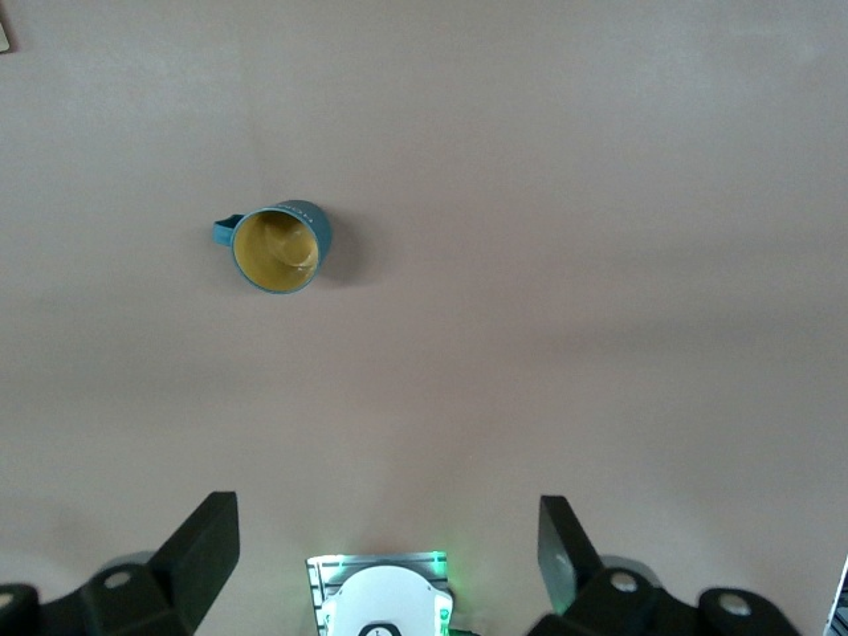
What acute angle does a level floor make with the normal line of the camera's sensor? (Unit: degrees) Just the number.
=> 71
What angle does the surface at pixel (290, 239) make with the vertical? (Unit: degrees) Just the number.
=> 89
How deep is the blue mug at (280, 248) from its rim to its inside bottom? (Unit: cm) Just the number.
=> 9.1
